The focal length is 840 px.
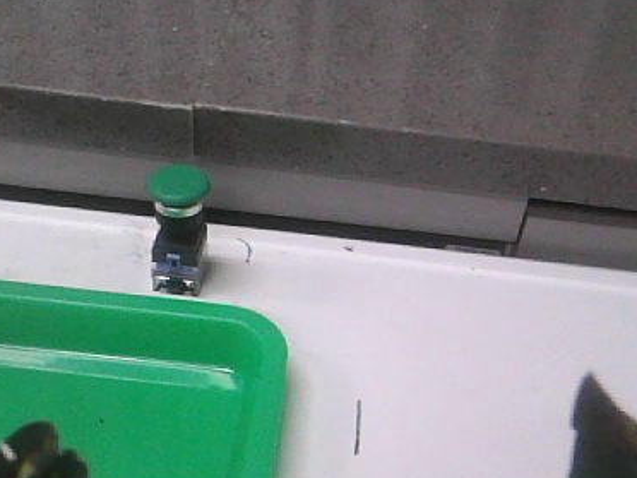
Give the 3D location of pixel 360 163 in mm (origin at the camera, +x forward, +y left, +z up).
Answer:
(549, -27, 49)

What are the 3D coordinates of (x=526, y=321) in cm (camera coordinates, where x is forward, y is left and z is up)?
(53.9, -13.2, -5.2)

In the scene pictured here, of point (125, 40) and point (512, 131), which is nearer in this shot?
point (512, 131)

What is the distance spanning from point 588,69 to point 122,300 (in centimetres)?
38.0

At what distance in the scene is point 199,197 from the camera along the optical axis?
19.61 inches

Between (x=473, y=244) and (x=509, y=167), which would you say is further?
(x=473, y=244)

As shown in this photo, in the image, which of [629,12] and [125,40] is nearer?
[125,40]

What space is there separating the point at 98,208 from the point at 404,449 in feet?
0.935

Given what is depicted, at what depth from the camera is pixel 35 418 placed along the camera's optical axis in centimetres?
44.1

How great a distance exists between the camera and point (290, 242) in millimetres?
585

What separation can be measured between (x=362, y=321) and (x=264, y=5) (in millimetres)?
287

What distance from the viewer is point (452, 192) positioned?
1.851ft

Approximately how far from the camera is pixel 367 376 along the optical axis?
0.490 m

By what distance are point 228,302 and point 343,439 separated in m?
0.126

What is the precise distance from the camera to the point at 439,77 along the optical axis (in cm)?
59.6

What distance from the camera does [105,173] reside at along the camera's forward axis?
583mm

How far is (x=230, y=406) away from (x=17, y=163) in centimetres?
24.8

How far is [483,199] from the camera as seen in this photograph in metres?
0.571

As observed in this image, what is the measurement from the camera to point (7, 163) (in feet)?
1.917

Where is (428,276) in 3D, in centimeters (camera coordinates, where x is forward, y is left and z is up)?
(56.7, -7.4, -2.5)

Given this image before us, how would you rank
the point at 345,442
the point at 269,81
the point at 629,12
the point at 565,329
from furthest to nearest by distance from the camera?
1. the point at 629,12
2. the point at 269,81
3. the point at 565,329
4. the point at 345,442

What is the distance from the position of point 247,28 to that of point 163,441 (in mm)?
329

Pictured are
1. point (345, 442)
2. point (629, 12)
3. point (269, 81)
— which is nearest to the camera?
point (345, 442)
